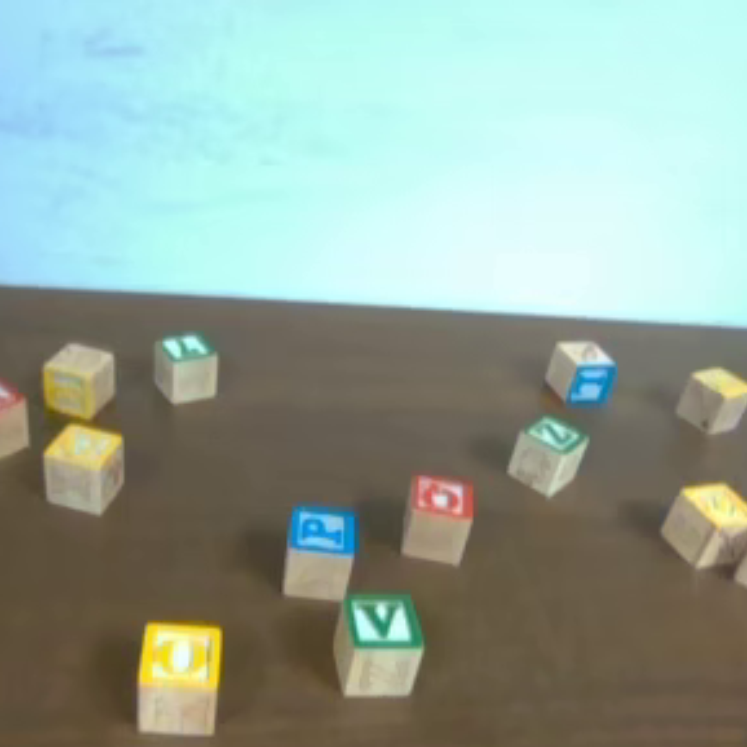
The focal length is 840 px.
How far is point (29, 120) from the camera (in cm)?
57.9
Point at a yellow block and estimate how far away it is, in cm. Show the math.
Location: (179, 662)
Endpoints: (143, 653), (221, 658)
Size in pixels = √((221 - 143)² + (658 - 653)²) = 78 px
True size ≈ 3.1 cm
Depth = focal length × true size / size in pixels = 840 × 3.1 / 78 = 33.4 cm
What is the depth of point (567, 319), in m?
0.70
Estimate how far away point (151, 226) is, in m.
0.63
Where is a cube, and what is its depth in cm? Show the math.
Location: (376, 634)
Endpoints: (378, 595), (378, 696)
Size in pixels = 696 - 595 = 101 px
True size ≈ 4.3 cm
Depth = focal length × true size / size in pixels = 840 × 4.3 / 101 = 35.8 cm
